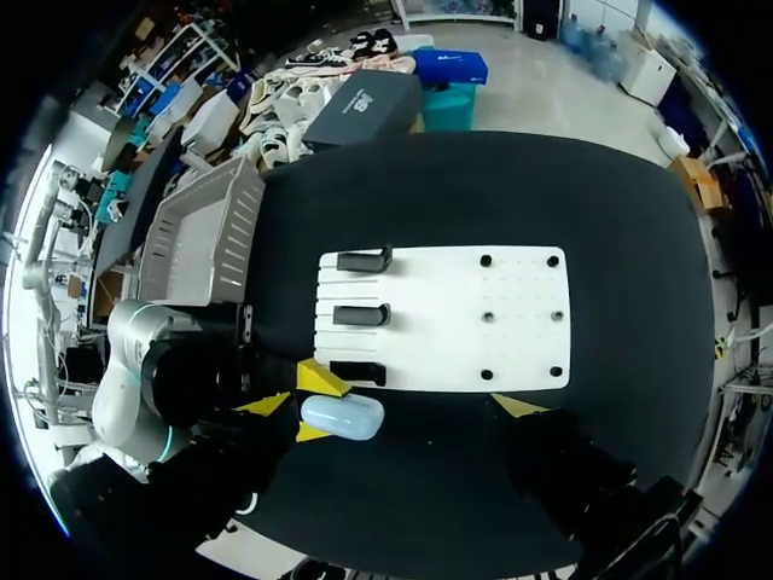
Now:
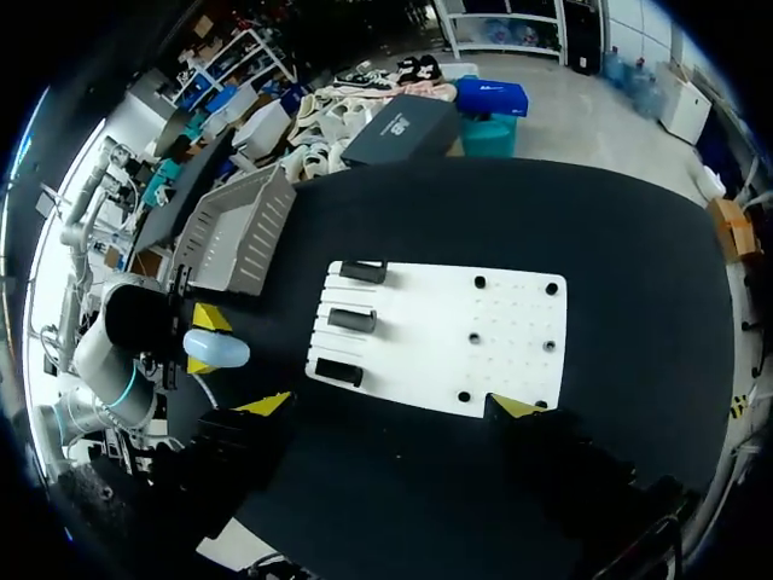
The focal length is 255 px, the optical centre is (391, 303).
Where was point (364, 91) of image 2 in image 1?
[318, 70]
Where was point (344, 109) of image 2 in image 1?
[299, 90]
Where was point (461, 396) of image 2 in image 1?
[484, 375]
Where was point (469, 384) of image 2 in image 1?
[488, 362]
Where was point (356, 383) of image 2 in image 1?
[378, 381]
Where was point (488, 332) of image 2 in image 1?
[499, 310]
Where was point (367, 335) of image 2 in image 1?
[376, 328]
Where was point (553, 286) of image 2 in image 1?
[554, 259]
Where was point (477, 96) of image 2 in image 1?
[436, 66]
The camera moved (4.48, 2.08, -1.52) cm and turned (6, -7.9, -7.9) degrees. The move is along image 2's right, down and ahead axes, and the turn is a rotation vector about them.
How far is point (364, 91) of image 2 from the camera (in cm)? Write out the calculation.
In image 1: (318, 70)
Lens distortion: too large to triangulate
Depth ≈ 75.5 cm
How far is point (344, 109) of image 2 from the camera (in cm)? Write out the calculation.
In image 1: (299, 90)
Lens distortion: too large to triangulate
Depth ≈ 74.2 cm
